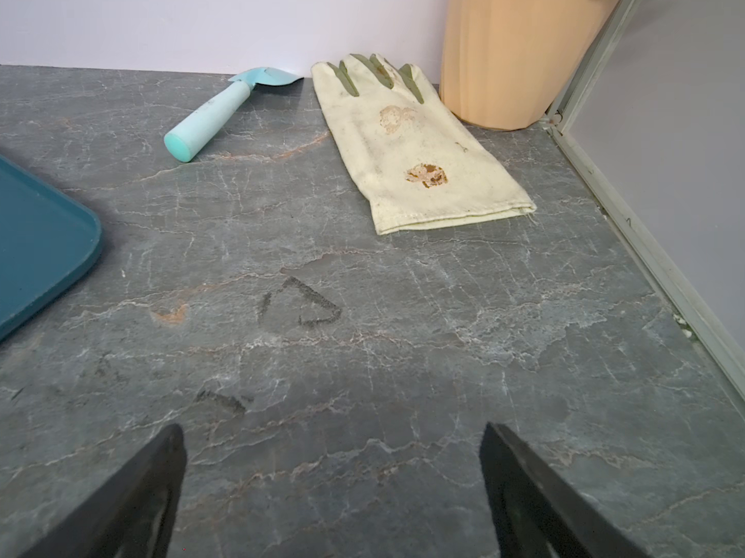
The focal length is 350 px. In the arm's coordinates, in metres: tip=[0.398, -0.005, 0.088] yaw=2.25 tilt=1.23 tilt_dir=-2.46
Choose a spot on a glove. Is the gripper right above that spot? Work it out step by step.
Glove: pixel (430, 179)
Spot straight below the gripper: (331, 505)
Offset right in the image ≈ 0.077 m
Offset up in the image ≈ 0.207 m
Image right, in the arm's axes = (cos(yaw), sin(yaw)) = (cos(2.25), sin(2.25)) = (-0.628, 0.778)
Image up, in the arm's axes = (-sin(yaw), cos(yaw)) = (-0.778, -0.628)
Move = offset right × image right + offset up × image up = 0.077 × (-0.628, 0.778) + 0.207 × (-0.778, -0.628) = (-0.209, -0.070) m
Goal = tip + move = (0.398, -0.005) + (-0.209, -0.070) = (0.189, -0.075) m
Distance to move = √((-0.209)² + (-0.070)²) = 0.220 m
Lined up (within 0.02 m)? 0.220 ≥ 0.02, so no
